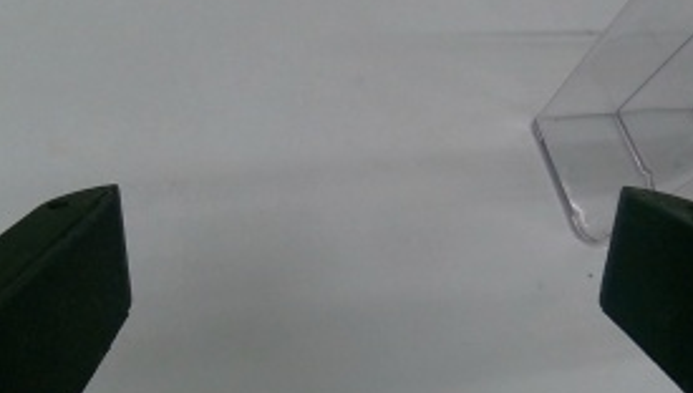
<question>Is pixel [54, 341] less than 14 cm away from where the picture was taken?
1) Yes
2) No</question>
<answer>1) Yes</answer>
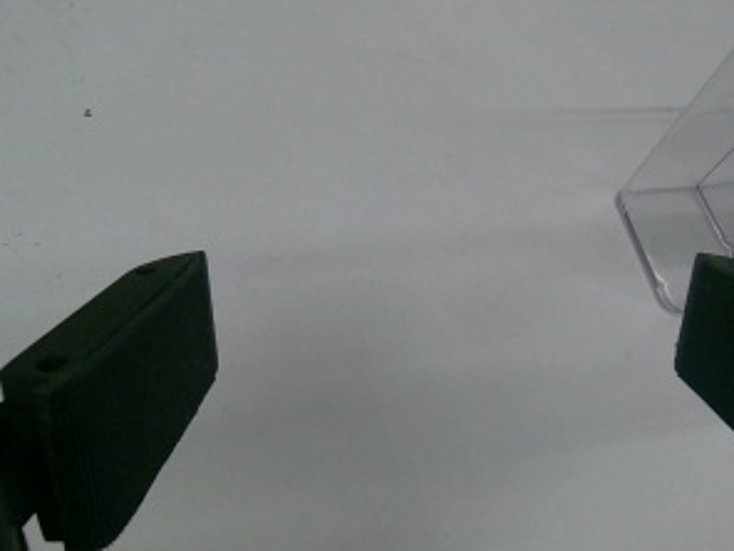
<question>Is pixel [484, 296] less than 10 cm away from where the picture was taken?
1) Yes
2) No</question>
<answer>2) No</answer>
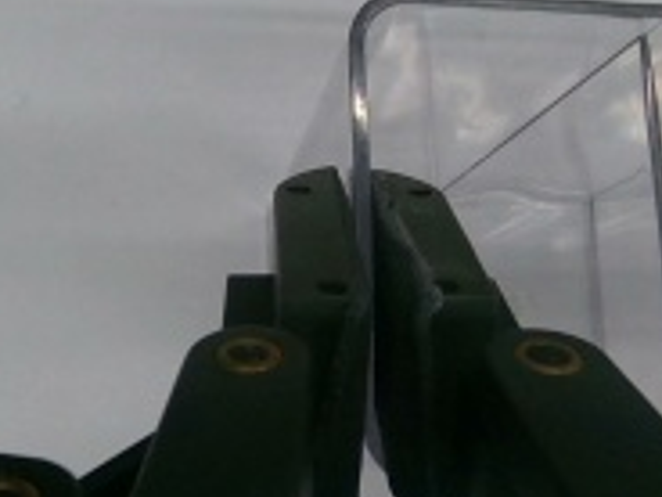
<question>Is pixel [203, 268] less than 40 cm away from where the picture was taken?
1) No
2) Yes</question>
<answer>2) Yes</answer>
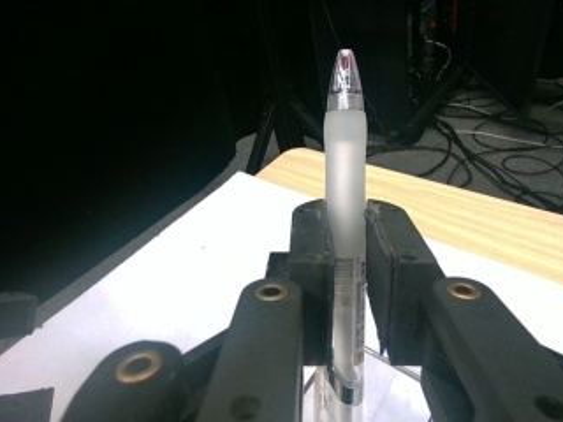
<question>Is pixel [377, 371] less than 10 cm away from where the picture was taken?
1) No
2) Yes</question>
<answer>1) No</answer>
